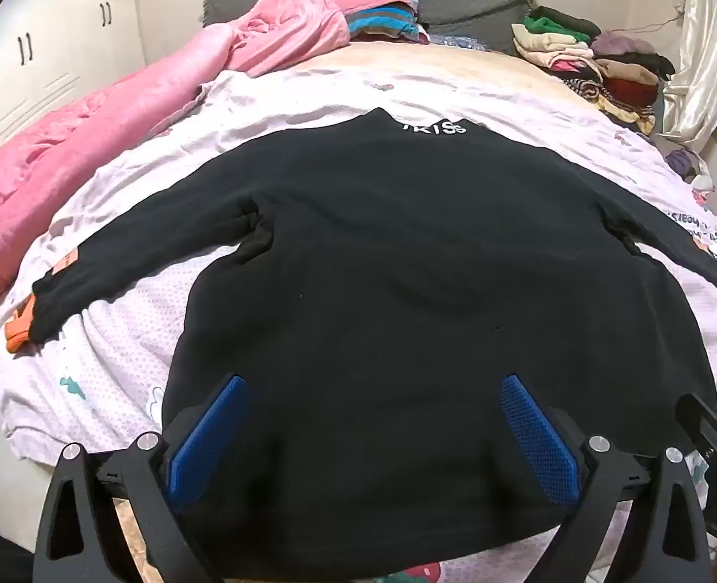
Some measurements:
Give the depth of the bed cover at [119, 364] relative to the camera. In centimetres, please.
It's 15.3 cm away.

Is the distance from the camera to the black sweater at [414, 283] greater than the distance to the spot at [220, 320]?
Yes

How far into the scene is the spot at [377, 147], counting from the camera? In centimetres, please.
Its depth is about 31.9 cm.

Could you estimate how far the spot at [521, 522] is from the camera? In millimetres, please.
The depth is 110 mm.

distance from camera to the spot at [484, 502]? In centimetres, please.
I'd estimate 12.1 cm.

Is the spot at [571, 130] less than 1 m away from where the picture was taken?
Yes

